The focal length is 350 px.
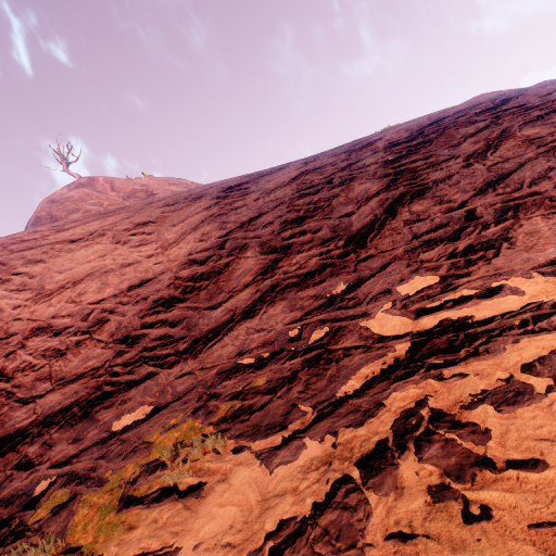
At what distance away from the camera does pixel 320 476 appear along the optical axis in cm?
203

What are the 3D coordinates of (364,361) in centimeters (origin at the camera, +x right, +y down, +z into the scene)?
(78, 75, 308)

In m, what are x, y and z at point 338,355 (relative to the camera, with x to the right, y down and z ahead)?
(0.60, 0.76, 3.39)

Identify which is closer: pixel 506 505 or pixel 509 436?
pixel 506 505

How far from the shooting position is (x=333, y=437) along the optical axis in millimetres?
2322

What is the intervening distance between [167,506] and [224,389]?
140 centimetres

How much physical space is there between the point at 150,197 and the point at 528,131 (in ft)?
74.9

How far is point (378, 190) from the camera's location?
6.92 metres

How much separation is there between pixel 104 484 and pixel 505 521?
3203 mm

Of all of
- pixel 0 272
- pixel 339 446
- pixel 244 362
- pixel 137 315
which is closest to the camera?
pixel 339 446

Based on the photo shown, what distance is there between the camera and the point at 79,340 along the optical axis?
254 inches

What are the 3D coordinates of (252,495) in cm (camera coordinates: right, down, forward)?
(-15, 132, 211)

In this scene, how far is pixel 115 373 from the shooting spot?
5.28m

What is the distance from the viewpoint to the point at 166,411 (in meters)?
3.93

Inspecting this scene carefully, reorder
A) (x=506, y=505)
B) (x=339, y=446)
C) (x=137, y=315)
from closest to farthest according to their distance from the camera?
(x=506, y=505)
(x=339, y=446)
(x=137, y=315)

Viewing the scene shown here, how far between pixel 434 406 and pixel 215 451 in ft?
5.74

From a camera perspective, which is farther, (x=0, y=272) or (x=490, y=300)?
(x=0, y=272)

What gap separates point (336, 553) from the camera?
1.52 m

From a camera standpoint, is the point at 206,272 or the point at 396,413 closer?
the point at 396,413

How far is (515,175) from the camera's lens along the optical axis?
5.22m

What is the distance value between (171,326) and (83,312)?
2528mm

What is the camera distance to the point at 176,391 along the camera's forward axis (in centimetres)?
422

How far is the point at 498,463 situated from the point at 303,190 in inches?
301
